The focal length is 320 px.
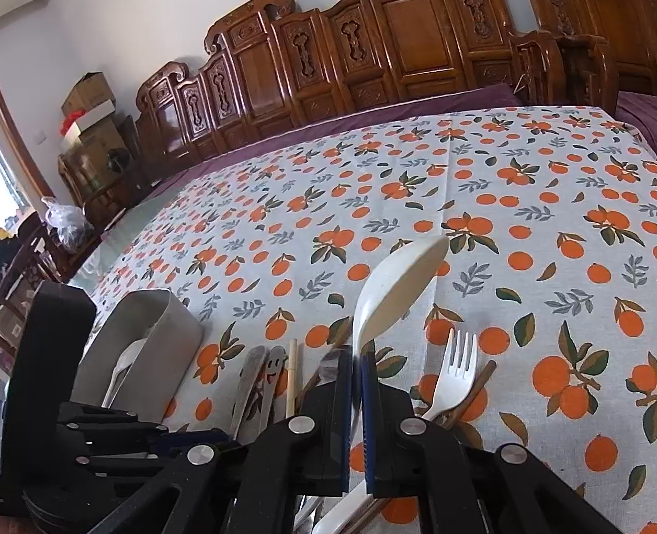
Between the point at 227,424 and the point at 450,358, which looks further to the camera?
the point at 227,424

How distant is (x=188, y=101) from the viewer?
1478mm

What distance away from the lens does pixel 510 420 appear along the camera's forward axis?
0.469 ft

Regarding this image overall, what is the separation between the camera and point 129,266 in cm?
56.3

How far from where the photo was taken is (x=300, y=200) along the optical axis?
443 mm

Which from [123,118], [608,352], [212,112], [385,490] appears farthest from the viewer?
[123,118]

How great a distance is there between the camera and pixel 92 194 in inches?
61.55

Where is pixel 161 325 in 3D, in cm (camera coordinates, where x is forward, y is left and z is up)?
(25.4, 14.9, -4.9)

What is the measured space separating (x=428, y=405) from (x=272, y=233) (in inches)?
11.51

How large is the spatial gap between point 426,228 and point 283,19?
1.320 meters

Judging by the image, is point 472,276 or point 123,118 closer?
point 472,276

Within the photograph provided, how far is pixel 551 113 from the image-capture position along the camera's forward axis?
1.315 feet

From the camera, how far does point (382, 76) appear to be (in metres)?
1.062

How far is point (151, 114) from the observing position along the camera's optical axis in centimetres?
162.5

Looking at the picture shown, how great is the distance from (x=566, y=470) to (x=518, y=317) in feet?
0.357

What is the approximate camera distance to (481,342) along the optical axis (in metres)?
0.187

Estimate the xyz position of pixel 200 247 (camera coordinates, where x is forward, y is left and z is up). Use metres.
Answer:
(0.466, 0.197, 0.031)

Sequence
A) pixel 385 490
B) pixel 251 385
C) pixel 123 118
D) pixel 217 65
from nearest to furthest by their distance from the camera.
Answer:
pixel 385 490, pixel 251 385, pixel 217 65, pixel 123 118

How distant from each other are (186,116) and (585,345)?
6.268 feet

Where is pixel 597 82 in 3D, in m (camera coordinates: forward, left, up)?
(0.450, -0.601, 0.442)

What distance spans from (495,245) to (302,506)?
0.241 m

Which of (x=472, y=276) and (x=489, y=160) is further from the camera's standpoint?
(x=489, y=160)

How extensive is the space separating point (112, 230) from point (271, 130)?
2.704 ft
